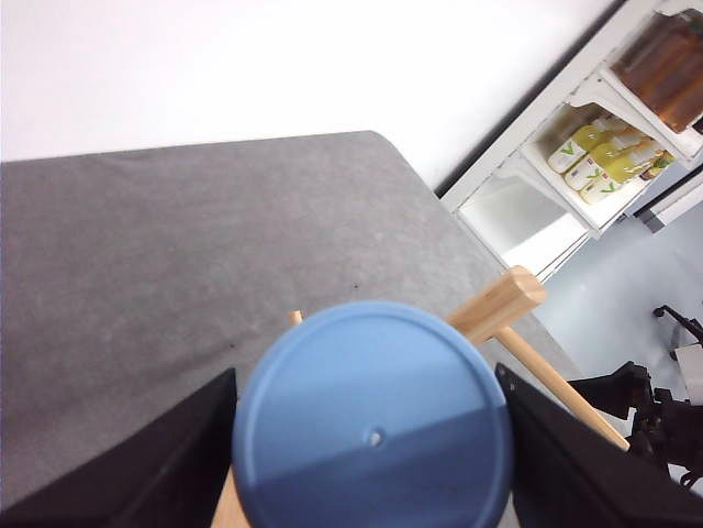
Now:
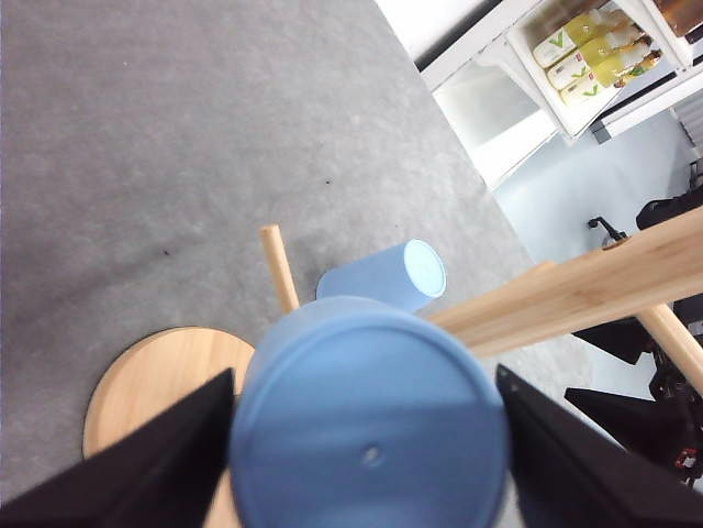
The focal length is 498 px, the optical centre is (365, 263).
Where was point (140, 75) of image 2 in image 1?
[213, 223]
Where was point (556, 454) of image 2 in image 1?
on the gripper
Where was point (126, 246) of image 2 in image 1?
[204, 342]
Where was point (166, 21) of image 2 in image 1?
[231, 184]
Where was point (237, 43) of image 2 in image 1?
[283, 192]
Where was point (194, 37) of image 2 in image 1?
[252, 192]
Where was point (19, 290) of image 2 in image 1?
[134, 374]
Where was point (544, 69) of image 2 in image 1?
[560, 175]
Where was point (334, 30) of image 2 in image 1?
[359, 171]
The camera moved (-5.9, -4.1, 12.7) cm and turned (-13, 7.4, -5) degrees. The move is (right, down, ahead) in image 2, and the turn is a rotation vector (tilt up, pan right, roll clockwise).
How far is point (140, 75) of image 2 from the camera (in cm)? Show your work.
Match in image 1: (213, 223)
Lens distortion: small
Corrected for the turn = (213, 223) rotated by (13, -7.4, 5) degrees = (139, 82)
Parallax in y = 82 - 75 = 7 px, too small to triangulate
Estimated depth ~ 46.2 cm
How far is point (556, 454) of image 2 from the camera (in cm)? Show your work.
Match in image 1: it moves with the camera, so can't triangulate
Estimated depth ~ 9.0 cm
